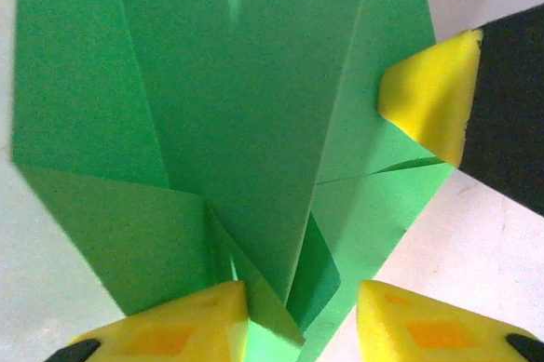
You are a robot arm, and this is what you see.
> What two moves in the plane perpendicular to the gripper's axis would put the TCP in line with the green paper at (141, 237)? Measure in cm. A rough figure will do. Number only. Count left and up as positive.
[4, 2]
